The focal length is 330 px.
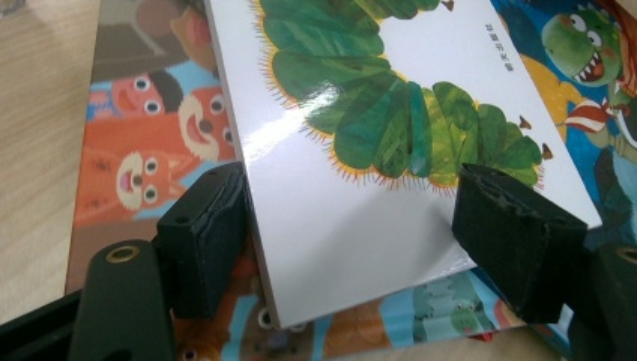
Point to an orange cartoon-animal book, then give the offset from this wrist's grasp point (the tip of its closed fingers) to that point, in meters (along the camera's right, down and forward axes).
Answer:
(143, 158), offset (-0.068, -0.009, -0.004)

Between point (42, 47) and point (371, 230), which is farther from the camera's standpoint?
point (42, 47)

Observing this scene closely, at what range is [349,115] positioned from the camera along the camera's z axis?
3.98 inches

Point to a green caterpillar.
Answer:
[361, 113]

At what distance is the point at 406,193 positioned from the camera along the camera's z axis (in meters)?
0.097

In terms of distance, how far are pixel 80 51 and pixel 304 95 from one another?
0.103m

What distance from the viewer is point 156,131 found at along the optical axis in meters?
0.112

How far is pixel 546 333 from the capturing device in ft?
0.443

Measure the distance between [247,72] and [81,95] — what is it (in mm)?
78

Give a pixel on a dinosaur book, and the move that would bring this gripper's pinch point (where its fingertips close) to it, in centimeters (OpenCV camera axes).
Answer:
[586,51], offset (14.2, -7.5, 7.2)

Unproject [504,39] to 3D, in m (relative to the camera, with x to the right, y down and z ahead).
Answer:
(0.081, -0.061, 0.141)

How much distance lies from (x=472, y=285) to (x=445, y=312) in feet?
0.055

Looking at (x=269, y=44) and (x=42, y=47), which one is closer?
(x=269, y=44)

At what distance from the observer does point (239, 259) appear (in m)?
0.105

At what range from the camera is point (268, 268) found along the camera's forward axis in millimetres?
85

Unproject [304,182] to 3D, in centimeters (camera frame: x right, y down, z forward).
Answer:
(-0.4, 0.1, 9.2)

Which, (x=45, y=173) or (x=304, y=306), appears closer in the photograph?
(x=304, y=306)

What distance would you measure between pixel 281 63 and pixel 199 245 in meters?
0.062

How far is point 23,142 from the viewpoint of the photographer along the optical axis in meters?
0.118

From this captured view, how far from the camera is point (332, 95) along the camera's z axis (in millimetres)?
102
